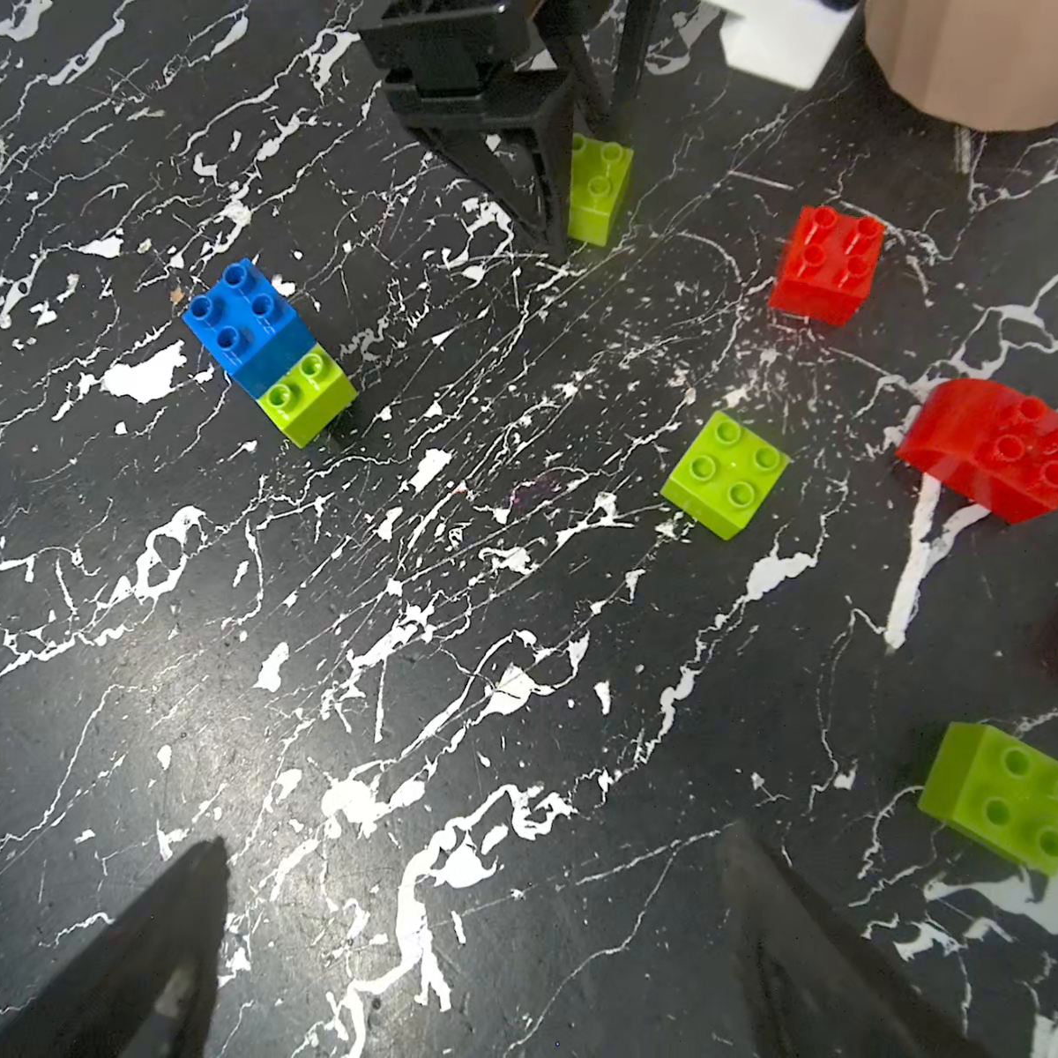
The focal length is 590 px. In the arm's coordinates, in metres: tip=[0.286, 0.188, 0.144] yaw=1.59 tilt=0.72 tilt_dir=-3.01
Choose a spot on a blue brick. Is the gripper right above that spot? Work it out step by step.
Blue brick: pixel (249, 320)
Where the gripper would land: (517, 775)
Offset right in the image ≈ -0.092 m
Offset up in the image ≈ 0.146 m
Image right, in the arm's axes = (cos(yaw), sin(yaw)) = (cos(1.59), sin(1.59)) = (-0.019, 1.000)
Image up, in the arm's axes = (-sin(yaw), cos(yaw)) = (-1.000, -0.019)
Move = offset right * image right + offset up * image up = -0.092 * (-0.019, 1.000) + 0.146 * (-1.000, -0.019) = (-0.144, -0.095) m
New position = tip + move = (0.286, 0.188) + (-0.144, -0.095) = (0.142, 0.093) m
Distance to move = sqrt((-0.144)^2 + (-0.095)^2) = 0.173 m
Lined up (within 0.02 m)? 0.173 >= 0.02, so no
